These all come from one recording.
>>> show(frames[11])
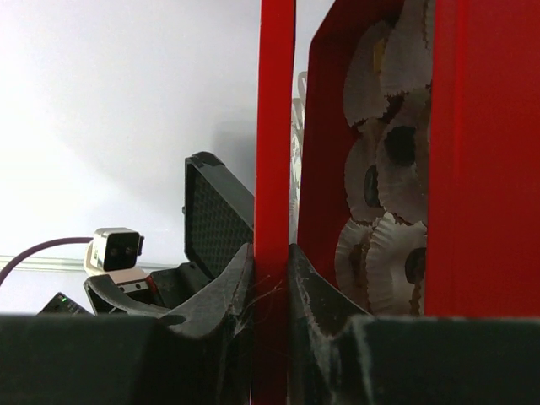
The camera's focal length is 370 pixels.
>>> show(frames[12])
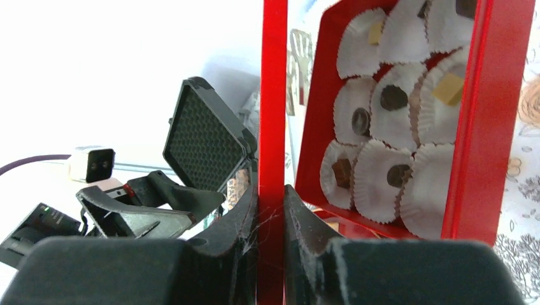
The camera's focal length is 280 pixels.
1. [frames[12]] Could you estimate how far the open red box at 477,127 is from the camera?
0.184 m
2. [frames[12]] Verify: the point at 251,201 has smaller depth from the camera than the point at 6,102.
yes
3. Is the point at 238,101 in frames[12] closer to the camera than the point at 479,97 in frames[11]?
no
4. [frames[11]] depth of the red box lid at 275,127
0.117 m
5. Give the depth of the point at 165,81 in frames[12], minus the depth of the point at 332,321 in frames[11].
0.595 m
